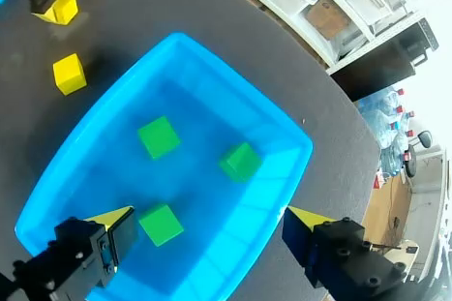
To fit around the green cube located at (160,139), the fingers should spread 3 cm.
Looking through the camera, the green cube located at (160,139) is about 17 cm away.
